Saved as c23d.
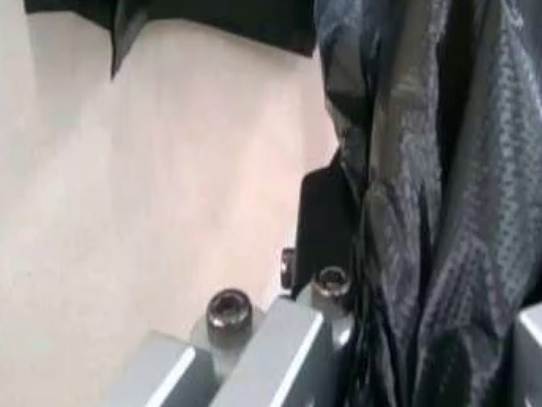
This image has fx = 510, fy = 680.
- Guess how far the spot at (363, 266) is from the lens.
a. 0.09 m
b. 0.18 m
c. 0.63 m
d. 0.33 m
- a
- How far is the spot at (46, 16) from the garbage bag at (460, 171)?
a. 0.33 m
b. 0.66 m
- a
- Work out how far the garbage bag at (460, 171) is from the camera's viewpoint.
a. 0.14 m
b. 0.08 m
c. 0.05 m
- b
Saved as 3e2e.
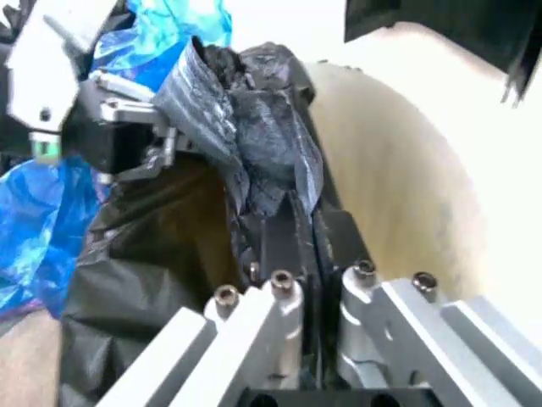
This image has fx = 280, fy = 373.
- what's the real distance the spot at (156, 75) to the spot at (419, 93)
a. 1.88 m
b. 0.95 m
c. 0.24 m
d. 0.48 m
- d
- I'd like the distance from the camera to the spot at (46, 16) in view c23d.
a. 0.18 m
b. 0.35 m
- b
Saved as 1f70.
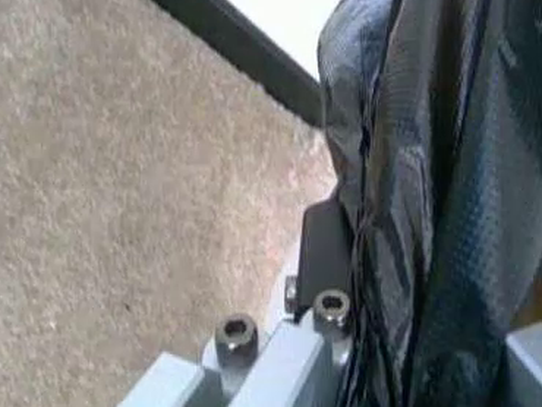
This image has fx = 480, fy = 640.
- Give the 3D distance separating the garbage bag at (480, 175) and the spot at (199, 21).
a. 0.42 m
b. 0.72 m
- a
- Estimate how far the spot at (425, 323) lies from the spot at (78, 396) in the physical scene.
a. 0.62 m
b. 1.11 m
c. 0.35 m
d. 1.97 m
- c
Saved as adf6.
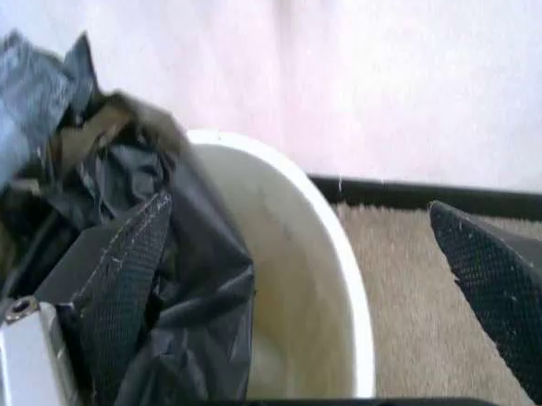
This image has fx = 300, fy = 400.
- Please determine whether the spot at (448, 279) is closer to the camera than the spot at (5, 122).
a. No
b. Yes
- a
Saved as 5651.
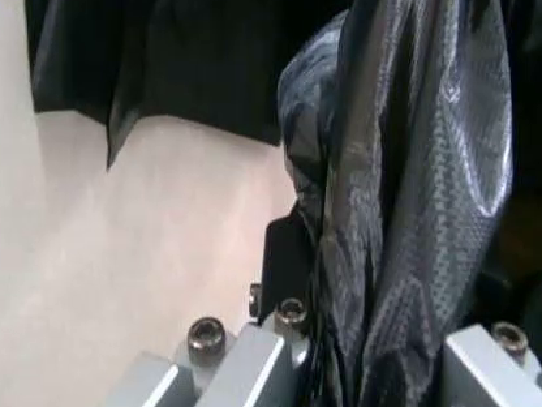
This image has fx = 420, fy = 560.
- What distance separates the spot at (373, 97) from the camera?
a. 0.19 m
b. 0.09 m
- b
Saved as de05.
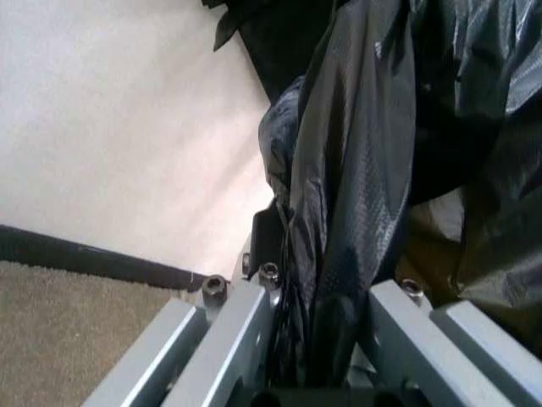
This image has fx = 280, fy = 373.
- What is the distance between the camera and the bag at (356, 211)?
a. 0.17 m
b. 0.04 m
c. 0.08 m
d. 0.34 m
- c
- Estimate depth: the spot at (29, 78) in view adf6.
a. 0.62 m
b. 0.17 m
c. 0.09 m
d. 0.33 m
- b
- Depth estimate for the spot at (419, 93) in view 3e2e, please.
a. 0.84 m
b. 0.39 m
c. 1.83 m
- b
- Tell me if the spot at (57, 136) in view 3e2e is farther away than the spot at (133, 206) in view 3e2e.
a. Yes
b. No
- b
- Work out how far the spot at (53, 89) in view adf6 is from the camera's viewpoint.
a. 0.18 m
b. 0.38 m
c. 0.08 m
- a
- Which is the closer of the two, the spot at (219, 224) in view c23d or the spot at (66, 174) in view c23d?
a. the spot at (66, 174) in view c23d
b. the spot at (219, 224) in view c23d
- a
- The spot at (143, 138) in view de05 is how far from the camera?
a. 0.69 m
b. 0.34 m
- b
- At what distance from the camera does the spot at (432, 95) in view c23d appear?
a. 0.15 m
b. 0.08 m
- b
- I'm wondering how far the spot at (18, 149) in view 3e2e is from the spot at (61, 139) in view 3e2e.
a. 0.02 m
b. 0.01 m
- a
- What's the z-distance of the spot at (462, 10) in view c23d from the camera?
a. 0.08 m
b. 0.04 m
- a
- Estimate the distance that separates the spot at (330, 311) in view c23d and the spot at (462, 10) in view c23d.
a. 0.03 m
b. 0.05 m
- b
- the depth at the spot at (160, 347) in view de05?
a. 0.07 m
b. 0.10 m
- a
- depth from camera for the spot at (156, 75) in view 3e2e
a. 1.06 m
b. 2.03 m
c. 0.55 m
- c
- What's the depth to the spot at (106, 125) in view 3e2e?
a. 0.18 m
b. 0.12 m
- a
